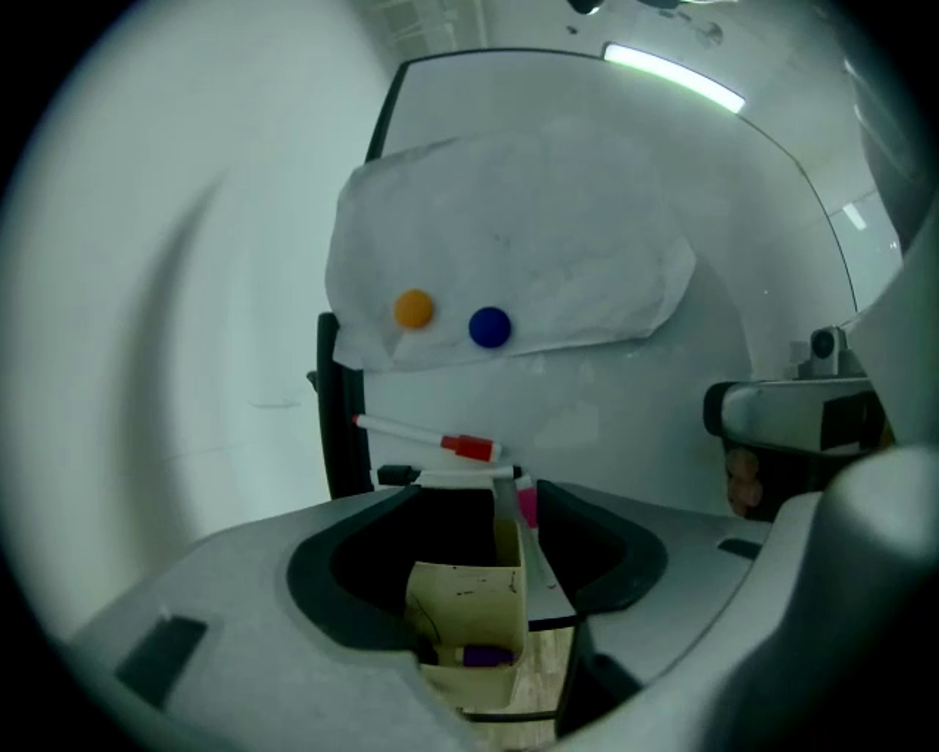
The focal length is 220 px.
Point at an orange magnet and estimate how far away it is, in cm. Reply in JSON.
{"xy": [414, 307], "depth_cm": 15.8}
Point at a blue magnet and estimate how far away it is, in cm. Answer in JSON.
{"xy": [490, 328], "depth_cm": 15.0}
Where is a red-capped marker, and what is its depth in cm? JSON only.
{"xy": [435, 439], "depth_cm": 16.1}
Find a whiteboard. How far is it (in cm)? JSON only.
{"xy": [616, 425], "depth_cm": 15.0}
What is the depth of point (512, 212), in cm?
14.7
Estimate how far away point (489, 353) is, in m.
0.16
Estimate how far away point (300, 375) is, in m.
0.32
